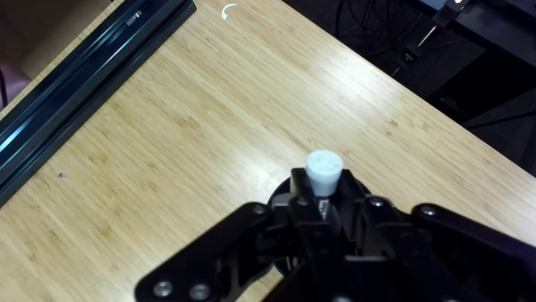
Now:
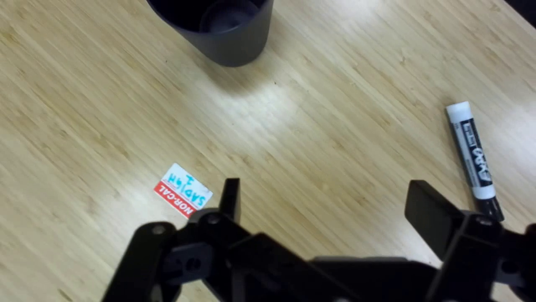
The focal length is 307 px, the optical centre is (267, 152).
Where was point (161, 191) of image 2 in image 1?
out of view
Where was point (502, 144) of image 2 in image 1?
out of view
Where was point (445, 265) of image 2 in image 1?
on the gripper
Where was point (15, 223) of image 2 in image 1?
out of view
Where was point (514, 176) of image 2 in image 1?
out of view
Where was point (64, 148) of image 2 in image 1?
out of view
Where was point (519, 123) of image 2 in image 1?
out of view
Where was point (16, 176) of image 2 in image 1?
out of view
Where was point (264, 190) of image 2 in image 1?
out of view
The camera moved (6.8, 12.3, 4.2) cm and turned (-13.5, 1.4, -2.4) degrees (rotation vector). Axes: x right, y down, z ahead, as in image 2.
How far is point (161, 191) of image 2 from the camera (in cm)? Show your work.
Match in image 1: out of view, so can't triangulate
Depth by eye ~ 31.6 cm
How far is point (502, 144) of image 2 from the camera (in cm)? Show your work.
Match in image 1: out of view, so can't triangulate
Depth by eye ~ 29.6 cm
